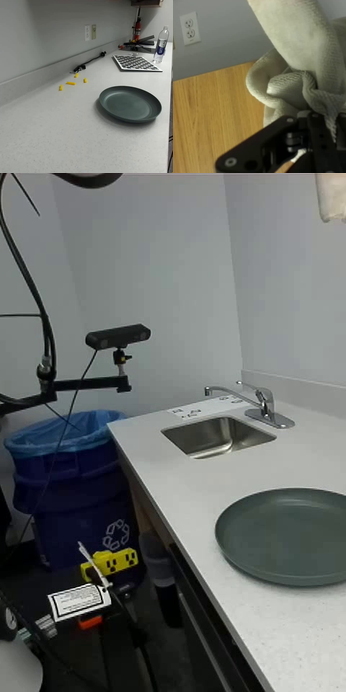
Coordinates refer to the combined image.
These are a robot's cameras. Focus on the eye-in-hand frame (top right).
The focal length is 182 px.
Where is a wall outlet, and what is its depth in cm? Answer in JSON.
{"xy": [190, 28], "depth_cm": 67.9}
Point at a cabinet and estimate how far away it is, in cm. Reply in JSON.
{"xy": [186, 118], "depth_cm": 23.7}
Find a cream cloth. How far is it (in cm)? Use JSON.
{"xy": [298, 31], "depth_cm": 14.8}
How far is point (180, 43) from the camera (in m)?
0.68
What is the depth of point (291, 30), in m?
0.15
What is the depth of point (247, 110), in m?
0.22
